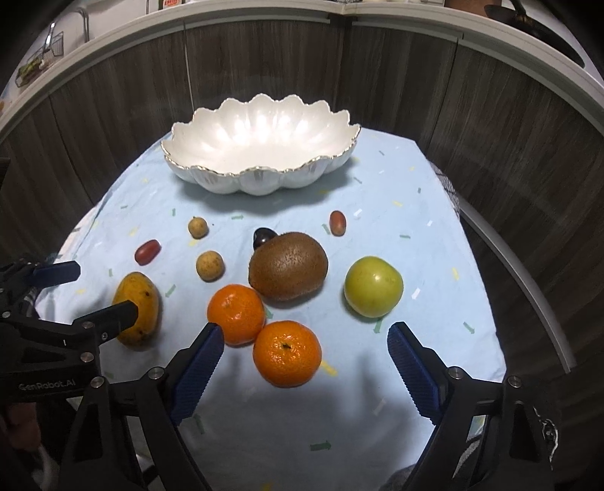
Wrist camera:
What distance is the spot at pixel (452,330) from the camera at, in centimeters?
~17.7 cm

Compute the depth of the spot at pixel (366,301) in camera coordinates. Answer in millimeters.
~164 mm

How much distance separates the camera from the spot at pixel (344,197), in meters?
~0.283 m

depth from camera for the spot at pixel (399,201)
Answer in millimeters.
~283 mm

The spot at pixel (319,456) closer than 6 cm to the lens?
nope

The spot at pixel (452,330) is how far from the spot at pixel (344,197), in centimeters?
~19.8 cm

